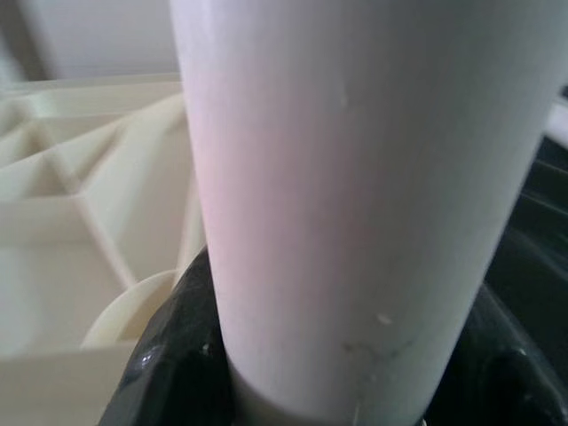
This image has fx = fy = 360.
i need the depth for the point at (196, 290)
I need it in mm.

About 62 mm from the camera.

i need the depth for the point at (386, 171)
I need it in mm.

About 45 mm from the camera.

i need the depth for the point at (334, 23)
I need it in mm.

About 39 mm from the camera.

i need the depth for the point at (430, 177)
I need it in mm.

About 45 mm from the camera.

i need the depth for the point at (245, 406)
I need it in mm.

About 61 mm from the camera.

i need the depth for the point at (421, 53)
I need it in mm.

About 38 mm from the camera.

